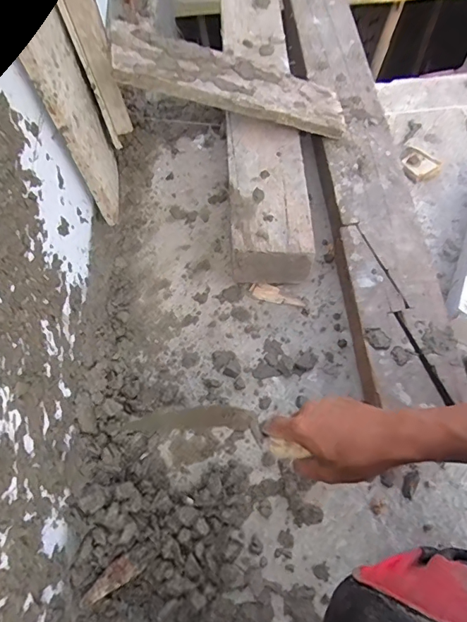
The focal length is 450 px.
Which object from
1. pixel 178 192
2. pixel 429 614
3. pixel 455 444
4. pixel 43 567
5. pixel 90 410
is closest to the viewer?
pixel 429 614

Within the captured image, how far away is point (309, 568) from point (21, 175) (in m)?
0.584

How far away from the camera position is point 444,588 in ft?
0.727

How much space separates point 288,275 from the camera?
27.86 inches

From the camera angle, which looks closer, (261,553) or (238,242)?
(261,553)

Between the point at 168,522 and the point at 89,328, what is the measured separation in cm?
29.7

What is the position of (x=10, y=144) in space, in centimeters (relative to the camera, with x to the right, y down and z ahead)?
(-24.2, -18.0, 48.7)

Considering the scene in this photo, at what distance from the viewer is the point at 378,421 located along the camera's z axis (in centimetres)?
43.3

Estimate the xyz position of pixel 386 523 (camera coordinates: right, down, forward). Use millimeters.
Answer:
(197, 274, 578)

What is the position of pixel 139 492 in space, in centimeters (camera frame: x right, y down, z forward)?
(-12.2, 23.5, 58.1)

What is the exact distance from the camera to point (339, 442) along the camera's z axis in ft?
1.431

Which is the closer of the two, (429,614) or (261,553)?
(429,614)

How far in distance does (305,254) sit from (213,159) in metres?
0.341

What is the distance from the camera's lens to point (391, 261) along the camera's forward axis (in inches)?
26.07

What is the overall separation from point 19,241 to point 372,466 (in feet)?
1.427

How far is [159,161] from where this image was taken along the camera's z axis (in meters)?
0.881

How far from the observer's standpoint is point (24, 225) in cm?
50.7

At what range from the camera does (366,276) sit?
655 millimetres

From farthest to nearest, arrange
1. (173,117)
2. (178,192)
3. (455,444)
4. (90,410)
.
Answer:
(173,117) → (178,192) → (90,410) → (455,444)

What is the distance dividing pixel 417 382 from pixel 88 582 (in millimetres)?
481

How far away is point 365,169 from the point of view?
2.454 feet

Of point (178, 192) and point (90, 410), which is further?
point (178, 192)

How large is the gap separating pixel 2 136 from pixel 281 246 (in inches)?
14.96
